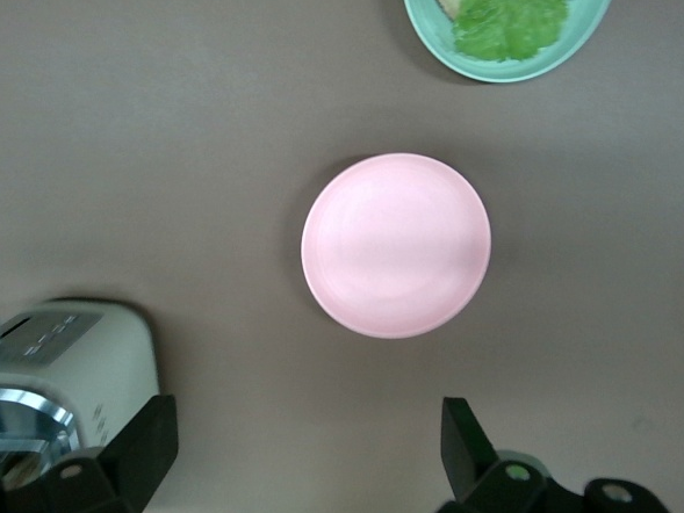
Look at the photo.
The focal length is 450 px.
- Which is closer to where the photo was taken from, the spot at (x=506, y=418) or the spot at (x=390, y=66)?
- The spot at (x=390, y=66)
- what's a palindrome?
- It's a word or phrase that reads the same forwards and backwards, like "level".
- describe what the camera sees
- A top-down view of a grey surface with an empty pink plate, a teal dish holding something leafy and green, a pale rounded appliance at the lower left, and black gripper fingers along the bottom edge.
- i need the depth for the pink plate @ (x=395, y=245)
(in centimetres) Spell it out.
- Forty-nine centimetres
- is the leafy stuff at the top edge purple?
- No, it's bright green.
